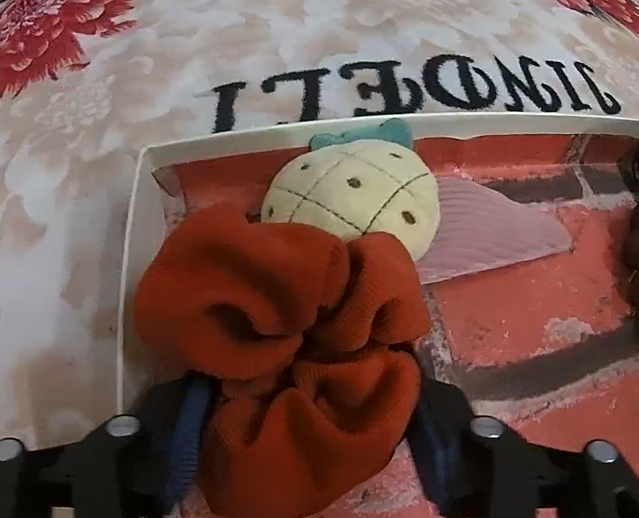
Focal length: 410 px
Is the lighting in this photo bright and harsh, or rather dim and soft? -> Rather dim and soft
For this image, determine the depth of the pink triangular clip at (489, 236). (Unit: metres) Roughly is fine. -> 0.14
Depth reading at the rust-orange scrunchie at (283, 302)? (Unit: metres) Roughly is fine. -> 0.09
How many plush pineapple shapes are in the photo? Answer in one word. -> One
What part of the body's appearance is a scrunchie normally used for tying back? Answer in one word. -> Hair
